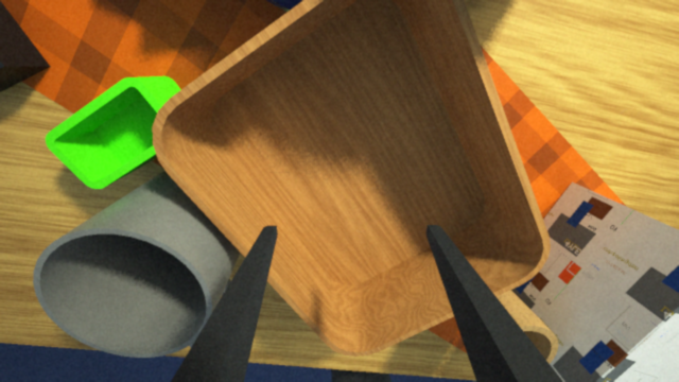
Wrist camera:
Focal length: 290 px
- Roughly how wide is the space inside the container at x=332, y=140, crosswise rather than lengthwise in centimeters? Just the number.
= 15.3
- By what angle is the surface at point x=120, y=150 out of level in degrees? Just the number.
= 0
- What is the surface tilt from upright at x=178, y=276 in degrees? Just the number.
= 0
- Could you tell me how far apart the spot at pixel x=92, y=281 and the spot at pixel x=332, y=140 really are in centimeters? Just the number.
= 17.9
